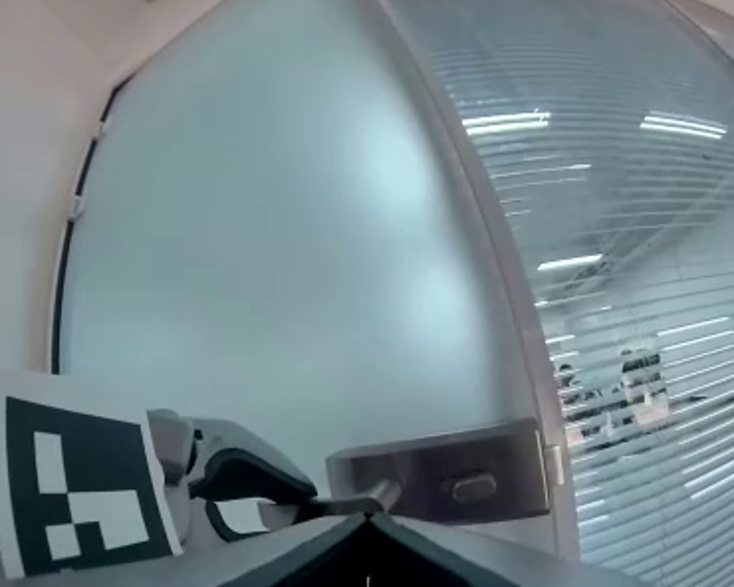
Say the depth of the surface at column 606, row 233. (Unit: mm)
373
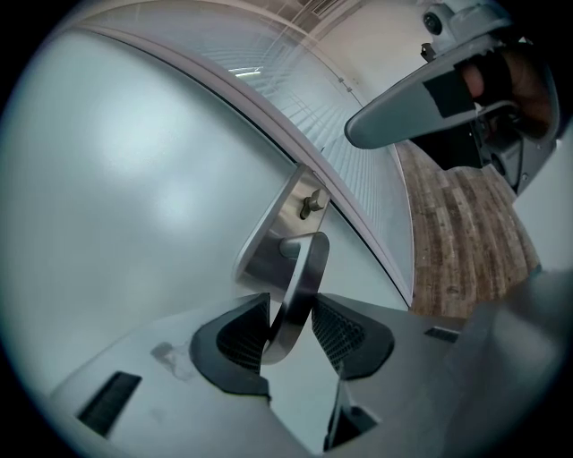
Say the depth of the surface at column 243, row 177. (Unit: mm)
162
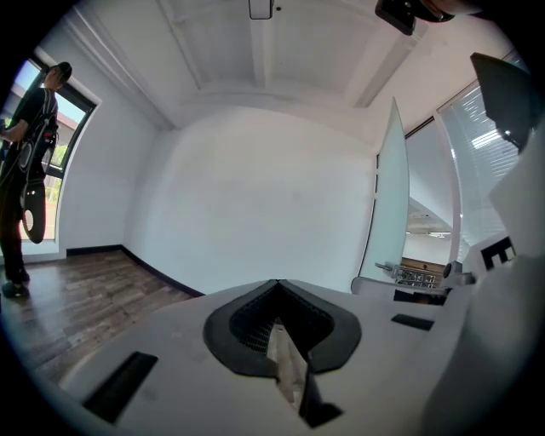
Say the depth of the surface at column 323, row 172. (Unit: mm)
1339
